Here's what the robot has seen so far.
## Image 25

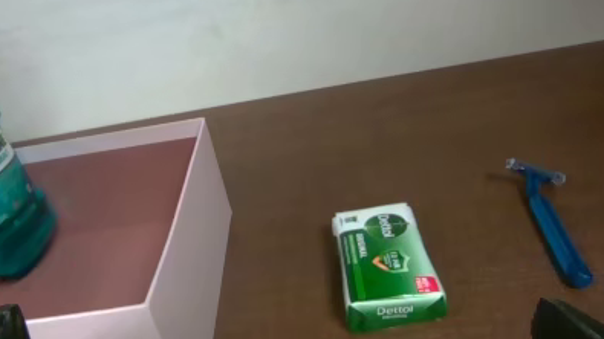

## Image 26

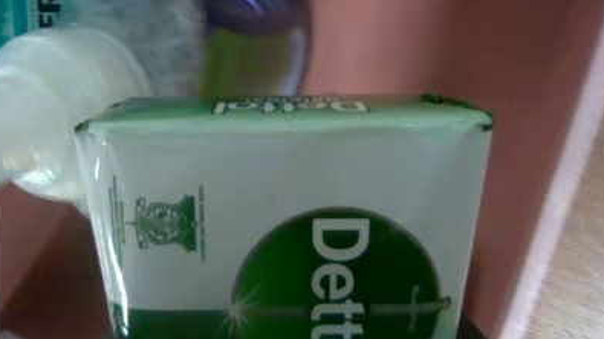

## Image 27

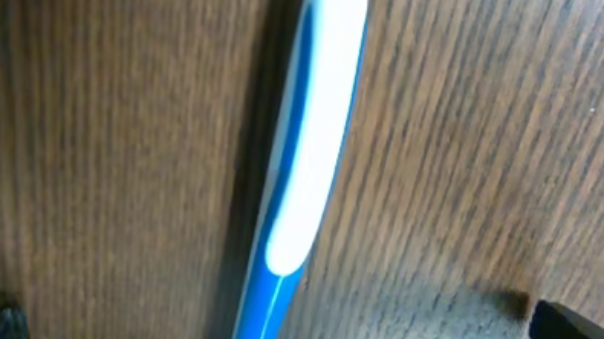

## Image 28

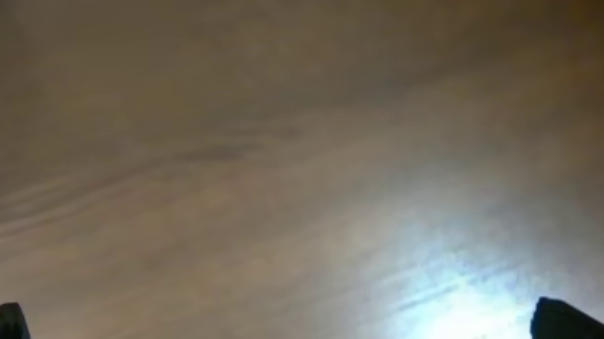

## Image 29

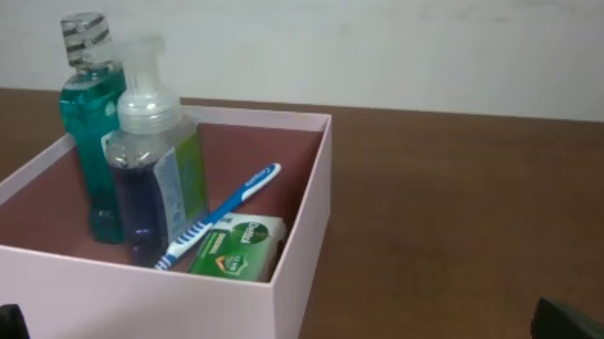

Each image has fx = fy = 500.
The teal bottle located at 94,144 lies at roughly 35.1 cm from the camera.
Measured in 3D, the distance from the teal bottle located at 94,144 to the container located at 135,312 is 14.9 cm.
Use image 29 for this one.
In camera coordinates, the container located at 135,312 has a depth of 25.4 cm.
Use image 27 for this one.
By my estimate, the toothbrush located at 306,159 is 7.2 cm from the camera.
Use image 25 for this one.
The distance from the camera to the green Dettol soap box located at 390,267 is 30.7 cm.
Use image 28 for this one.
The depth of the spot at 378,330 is 37.8 cm.
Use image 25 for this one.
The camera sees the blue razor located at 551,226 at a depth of 34.2 cm.
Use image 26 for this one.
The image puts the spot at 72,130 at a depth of 10.8 cm.
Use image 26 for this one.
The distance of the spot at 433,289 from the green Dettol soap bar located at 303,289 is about 1.8 cm.
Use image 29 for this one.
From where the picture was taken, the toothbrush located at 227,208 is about 38.6 cm away.
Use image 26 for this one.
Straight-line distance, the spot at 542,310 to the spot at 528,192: 5.1 cm.
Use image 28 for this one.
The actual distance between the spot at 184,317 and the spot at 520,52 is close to 31.3 cm.
